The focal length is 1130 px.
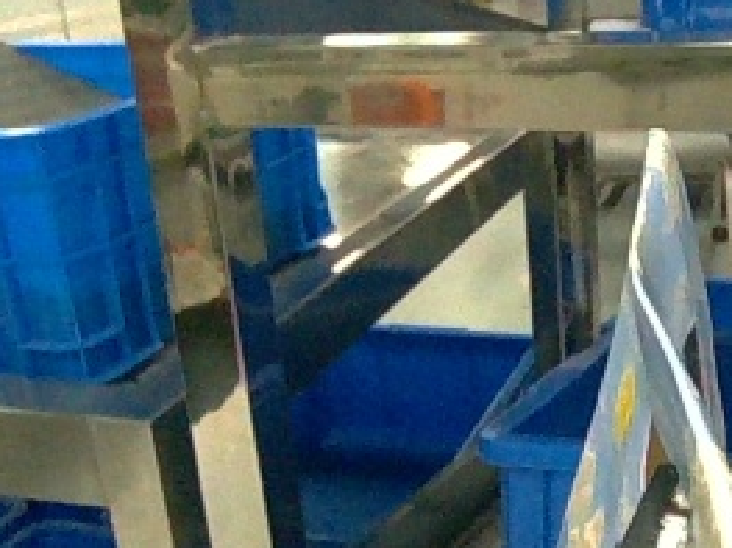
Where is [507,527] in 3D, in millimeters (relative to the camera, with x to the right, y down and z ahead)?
(85, 151, 668)

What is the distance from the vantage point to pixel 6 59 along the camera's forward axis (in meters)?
1.067

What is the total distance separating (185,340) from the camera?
0.621 m

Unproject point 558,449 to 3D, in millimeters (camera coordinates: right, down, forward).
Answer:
(109, 100, 633)

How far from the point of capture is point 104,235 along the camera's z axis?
74.0 cm

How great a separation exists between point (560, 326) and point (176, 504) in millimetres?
740

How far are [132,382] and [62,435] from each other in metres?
0.054

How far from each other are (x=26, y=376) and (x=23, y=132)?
0.509 feet

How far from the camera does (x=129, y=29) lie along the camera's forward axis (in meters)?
0.576

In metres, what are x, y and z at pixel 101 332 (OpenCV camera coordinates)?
(-0.160, 0.036, 0.745)

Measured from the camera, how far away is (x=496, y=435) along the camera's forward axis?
65.6 centimetres

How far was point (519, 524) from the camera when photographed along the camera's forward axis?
655mm

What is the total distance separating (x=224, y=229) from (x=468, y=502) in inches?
19.90

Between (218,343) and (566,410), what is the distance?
0.839 ft

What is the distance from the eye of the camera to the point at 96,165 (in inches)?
28.74

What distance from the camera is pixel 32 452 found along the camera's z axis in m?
0.699

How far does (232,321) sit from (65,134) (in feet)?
0.614

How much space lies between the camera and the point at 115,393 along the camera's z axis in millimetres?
708
